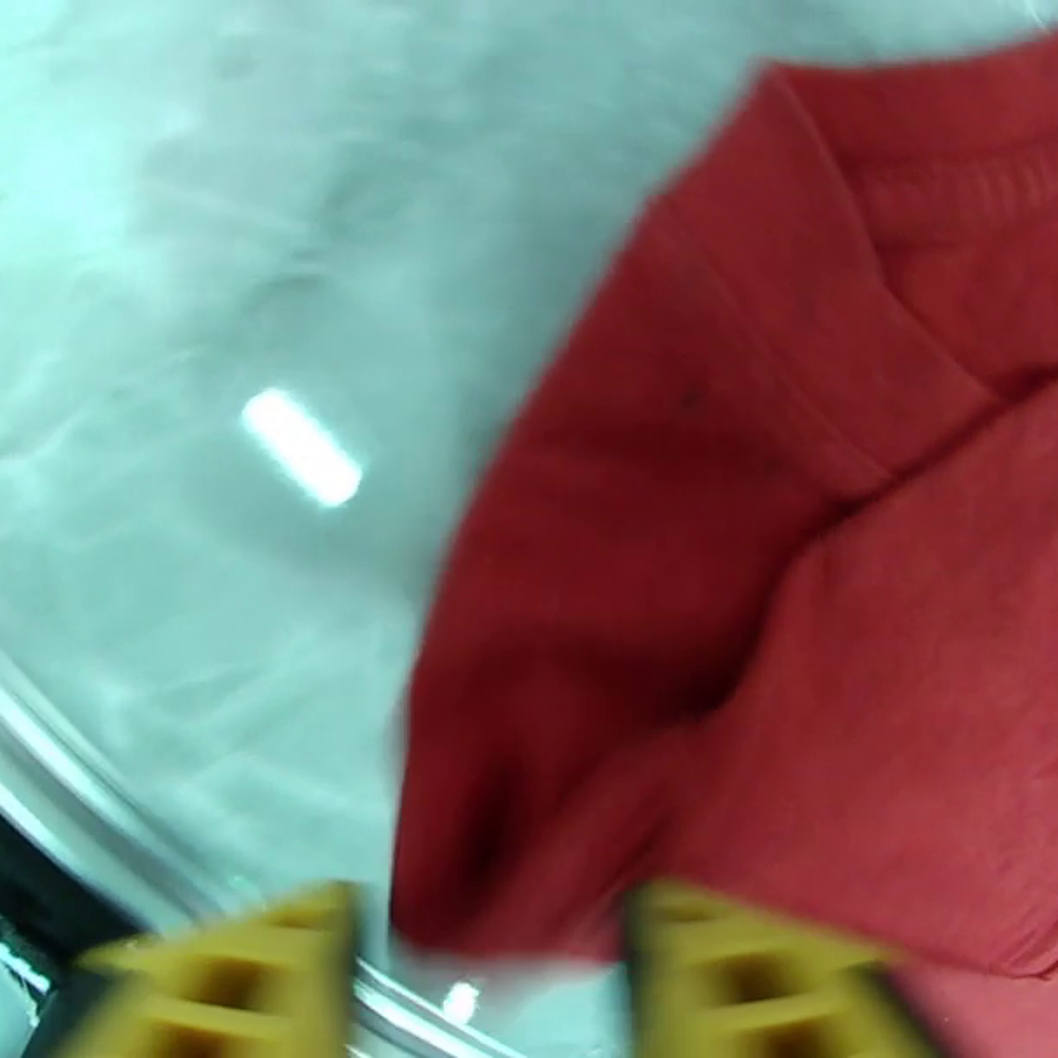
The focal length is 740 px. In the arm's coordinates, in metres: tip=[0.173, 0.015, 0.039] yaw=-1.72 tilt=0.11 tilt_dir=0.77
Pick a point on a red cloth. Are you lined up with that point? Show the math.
Red cloth: at (820, 615)
Where the gripper would land: (521, 791)
Gap right in the picture ≈ 0.044 m
Gap up in the picture ≈ 0.031 m
Picture right, in the arm's axes = (cos(yaw), sin(yaw)) = (cos(-1.72), sin(-1.72)) = (-0.149, -0.989)
Picture up, in the arm's axes = (-sin(yaw), cos(yaw)) = (0.989, -0.149)
Move = gap right × picture right + gap up × picture up = 0.044 × (-0.149, -0.989) + 0.031 × (0.989, -0.149) = (0.024, -0.048) m
Goal = tip + move = (0.173, 0.015) + (0.024, -0.048) = (0.197, -0.033) m
Distance to move = √(0.024² + (-0.048)²) = 0.054 m
Lined up (within 0.02 m)? 0.054 ≥ 0.02, so no
